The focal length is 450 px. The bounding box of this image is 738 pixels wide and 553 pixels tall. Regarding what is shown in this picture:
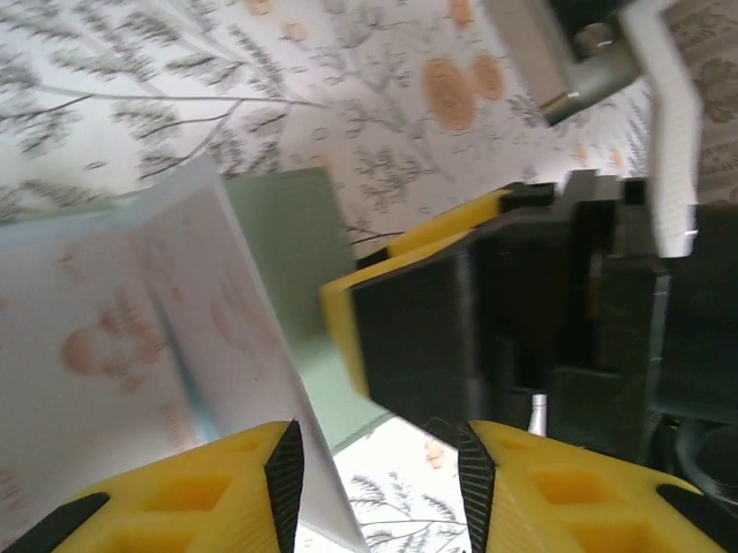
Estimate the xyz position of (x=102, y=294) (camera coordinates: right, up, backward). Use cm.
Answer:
(-7.7, -0.5, -12.7)

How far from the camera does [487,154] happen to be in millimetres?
250

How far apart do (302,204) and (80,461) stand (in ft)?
0.35

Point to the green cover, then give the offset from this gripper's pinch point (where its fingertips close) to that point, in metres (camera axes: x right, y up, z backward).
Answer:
(288, 242), offset (-0.032, 0.047, -0.071)

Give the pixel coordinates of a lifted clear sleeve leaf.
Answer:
(236, 311)

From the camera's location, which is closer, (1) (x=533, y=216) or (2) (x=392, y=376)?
(1) (x=533, y=216)

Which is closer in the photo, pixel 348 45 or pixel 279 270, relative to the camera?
pixel 279 270

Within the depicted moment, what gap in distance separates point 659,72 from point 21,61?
16.0cm

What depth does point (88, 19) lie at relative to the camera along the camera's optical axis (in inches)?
5.26

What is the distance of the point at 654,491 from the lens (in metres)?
0.06

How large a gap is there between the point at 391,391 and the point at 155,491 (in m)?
0.07

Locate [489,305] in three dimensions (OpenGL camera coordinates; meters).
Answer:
(0.029, -0.007, -0.111)

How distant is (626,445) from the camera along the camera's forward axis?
0.309 ft

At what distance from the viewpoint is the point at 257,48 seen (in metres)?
0.17

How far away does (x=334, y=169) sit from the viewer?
0.603ft

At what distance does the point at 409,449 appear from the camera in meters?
0.19

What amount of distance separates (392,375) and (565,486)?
0.06m

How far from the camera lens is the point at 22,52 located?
0.403 ft

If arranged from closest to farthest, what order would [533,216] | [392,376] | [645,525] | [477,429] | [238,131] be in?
[645,525]
[477,429]
[533,216]
[392,376]
[238,131]
